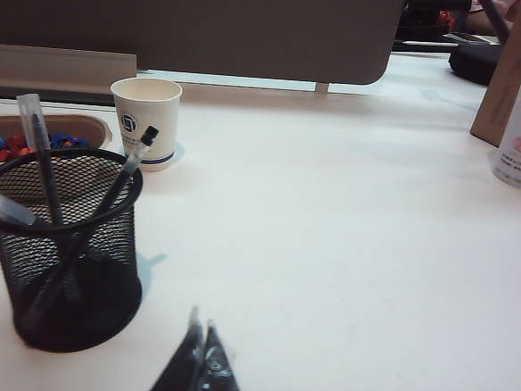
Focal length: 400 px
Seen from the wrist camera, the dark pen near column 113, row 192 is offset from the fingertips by 7.1 cm left.
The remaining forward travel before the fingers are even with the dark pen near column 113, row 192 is 14.0 cm.
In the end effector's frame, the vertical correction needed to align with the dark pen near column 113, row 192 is 5.5 cm down.
